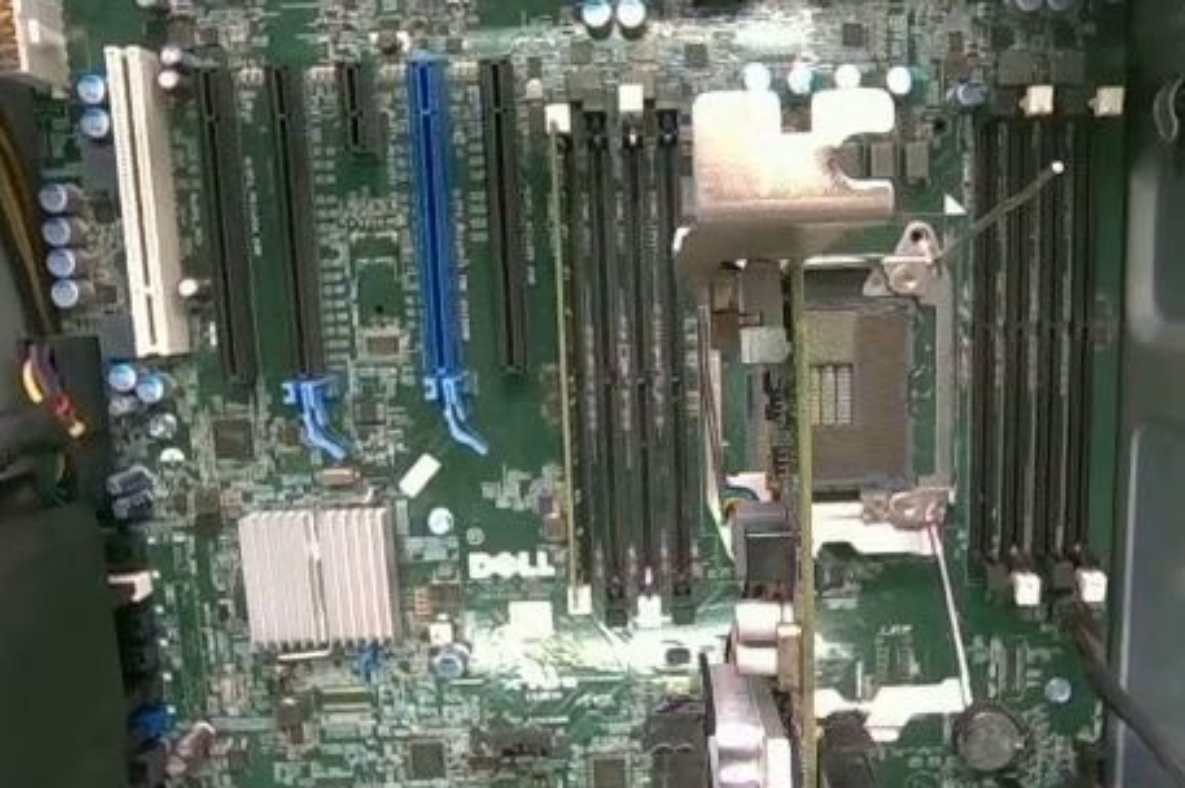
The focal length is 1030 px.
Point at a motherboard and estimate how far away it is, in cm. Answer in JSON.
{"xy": [457, 439], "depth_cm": 31.0}
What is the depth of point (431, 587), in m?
0.32
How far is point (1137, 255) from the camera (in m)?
0.31
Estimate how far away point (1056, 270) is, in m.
0.31
